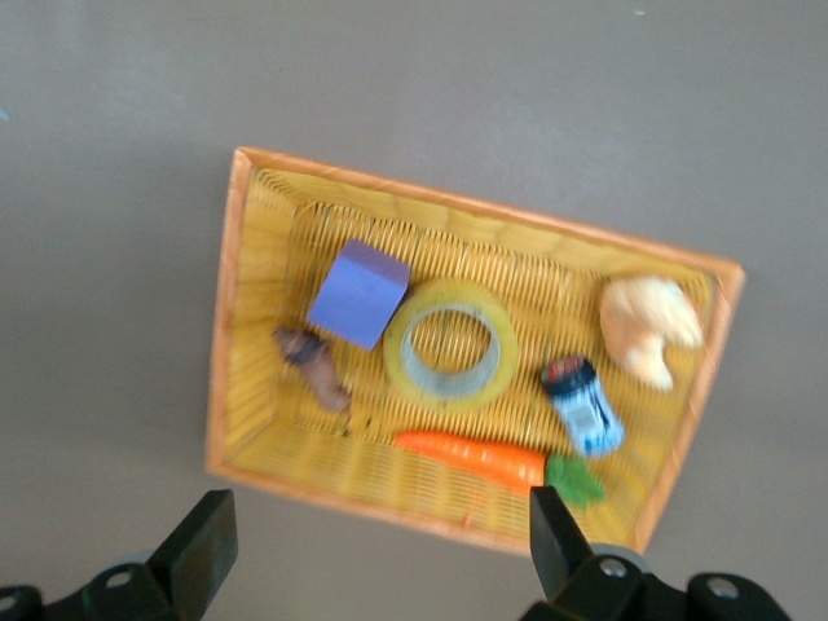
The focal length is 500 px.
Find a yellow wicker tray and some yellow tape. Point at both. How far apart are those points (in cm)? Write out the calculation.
Yellow wicker tray: pixel (294, 210), depth ≈ 42.8 cm
Yellow tape: pixel (470, 388), depth ≈ 43.4 cm
Difference across the image ≈ 21.5 cm
Depth difference = 43.4 - 42.8 = 0.6 cm
Total distance = sqrt(difference across the image^2 + depth difference^2) = sqrt(21.5^2 + 0.6^2) = 21.5 cm
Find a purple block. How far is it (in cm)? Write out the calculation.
Pixel: (366, 283)
Edge pixels: (340, 335), (381, 253)
Size in pixels = sqrt((381 - 340)^2 + (335 - 253)^2) = 92 px
True size ≈ 7.7 cm
Distance from the camera = focal length * true size / size in pixels = 500 * 7.7 / 92 = 41.8 cm
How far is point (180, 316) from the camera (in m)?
0.474
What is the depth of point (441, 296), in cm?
41.3
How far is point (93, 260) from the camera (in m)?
0.466
